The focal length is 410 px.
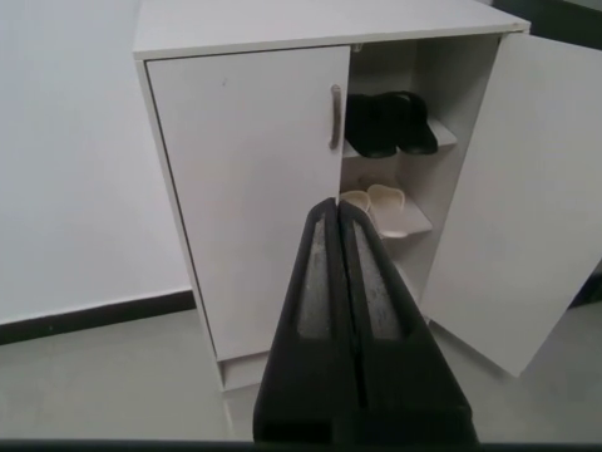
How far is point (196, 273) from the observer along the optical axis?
0.624 metres

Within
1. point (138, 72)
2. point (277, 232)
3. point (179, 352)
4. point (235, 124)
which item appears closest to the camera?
point (138, 72)

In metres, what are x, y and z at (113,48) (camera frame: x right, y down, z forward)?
(-0.299, -0.283, 0.654)

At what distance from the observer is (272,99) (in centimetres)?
48.7

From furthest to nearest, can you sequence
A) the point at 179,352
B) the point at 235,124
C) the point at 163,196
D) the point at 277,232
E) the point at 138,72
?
1. the point at 179,352
2. the point at 163,196
3. the point at 277,232
4. the point at 235,124
5. the point at 138,72

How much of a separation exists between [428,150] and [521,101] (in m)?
0.146

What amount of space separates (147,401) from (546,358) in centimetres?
95.7

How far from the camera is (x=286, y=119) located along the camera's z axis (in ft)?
1.670

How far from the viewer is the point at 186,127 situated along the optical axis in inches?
18.69

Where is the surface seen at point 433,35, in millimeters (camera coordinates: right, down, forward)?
(157, -226, 488)

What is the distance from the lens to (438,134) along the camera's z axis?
0.711 m

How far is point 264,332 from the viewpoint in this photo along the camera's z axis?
78.3 cm

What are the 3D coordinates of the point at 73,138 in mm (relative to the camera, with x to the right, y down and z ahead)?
(-405, -155, 729)

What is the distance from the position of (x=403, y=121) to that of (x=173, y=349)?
29.32 inches

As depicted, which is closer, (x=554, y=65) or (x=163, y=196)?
(x=554, y=65)

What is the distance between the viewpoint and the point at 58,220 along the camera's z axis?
826 millimetres

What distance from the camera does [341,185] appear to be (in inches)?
36.41

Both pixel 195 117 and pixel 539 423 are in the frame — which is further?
pixel 539 423

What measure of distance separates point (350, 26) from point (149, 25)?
0.232m

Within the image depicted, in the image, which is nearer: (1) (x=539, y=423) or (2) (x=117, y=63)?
(2) (x=117, y=63)

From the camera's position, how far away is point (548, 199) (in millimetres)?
598

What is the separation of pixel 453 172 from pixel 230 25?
0.448 metres

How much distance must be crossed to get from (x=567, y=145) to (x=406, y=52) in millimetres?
368
